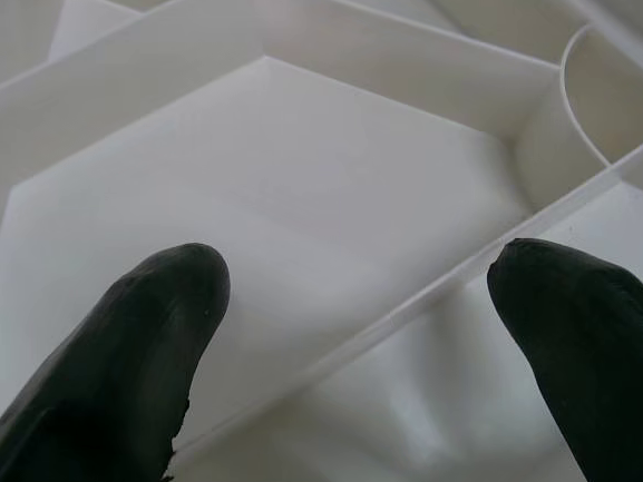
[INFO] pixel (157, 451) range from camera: 6.8 centimeters
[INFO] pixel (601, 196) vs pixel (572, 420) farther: pixel (601, 196)
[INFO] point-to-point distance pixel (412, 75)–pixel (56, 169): 12.3 centimeters
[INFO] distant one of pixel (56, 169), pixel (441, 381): pixel (56, 169)
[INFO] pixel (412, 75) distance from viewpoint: 15.3 centimeters
